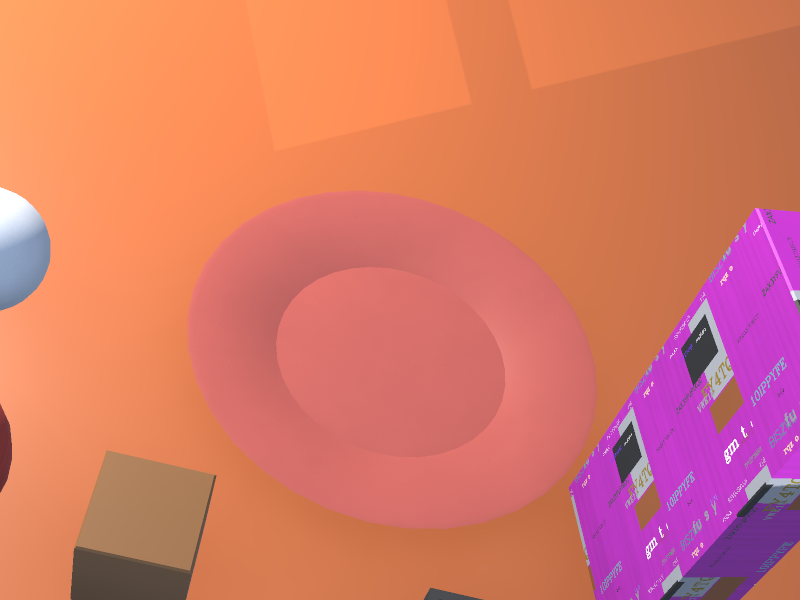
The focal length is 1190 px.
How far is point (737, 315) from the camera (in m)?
0.428
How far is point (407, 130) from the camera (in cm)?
70.0
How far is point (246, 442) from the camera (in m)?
0.519
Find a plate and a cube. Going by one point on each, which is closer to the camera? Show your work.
Plate: pixel (392, 359), depth ~ 58.3 cm
Cube: pixel (140, 531), depth ~ 44.9 cm
Comparison: 44.9 < 58.3
Closer to the camera: cube
